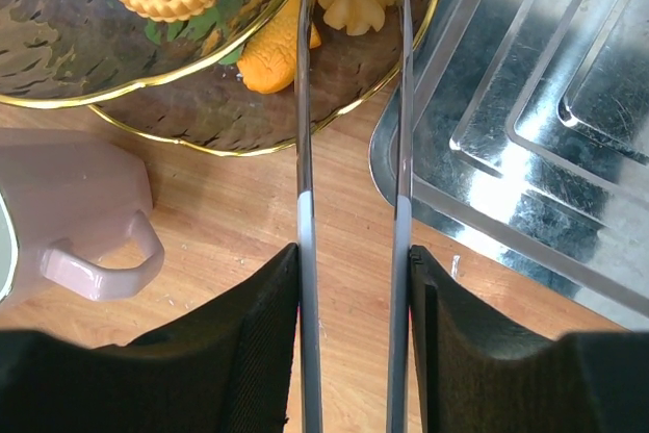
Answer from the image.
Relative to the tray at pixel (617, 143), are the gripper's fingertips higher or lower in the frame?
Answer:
lower
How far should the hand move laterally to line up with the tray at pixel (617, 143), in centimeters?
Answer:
14.0 right
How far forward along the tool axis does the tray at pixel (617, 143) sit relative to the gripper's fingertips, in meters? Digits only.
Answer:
0.102
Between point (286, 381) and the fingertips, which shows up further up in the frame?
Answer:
the fingertips
